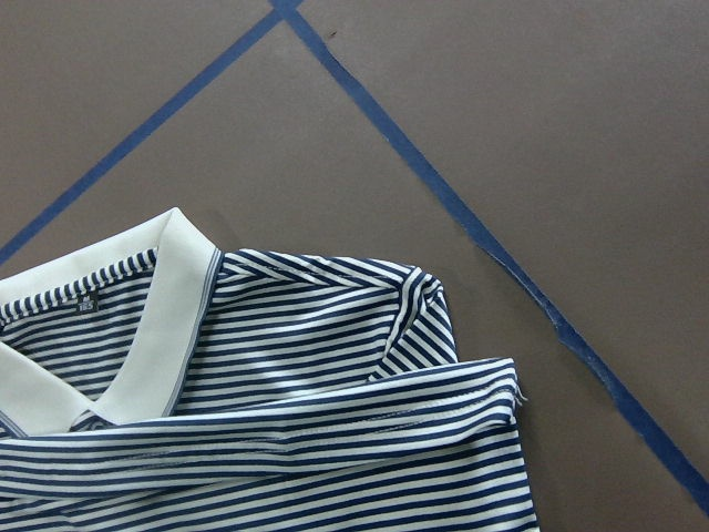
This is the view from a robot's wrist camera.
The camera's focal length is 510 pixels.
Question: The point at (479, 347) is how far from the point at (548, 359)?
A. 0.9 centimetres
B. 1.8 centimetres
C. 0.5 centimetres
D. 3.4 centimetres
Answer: D. 3.4 centimetres

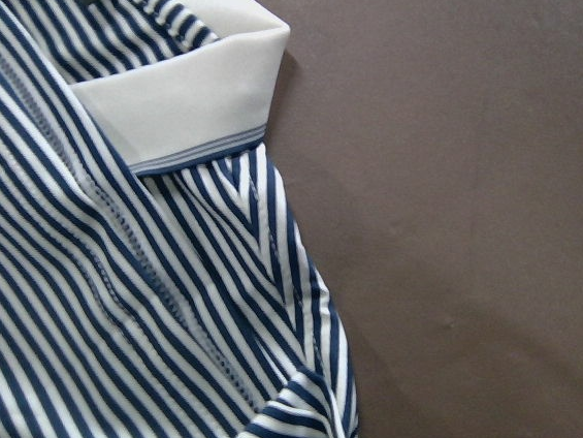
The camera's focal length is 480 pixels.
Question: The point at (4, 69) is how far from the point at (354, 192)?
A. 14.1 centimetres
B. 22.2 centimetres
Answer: A. 14.1 centimetres

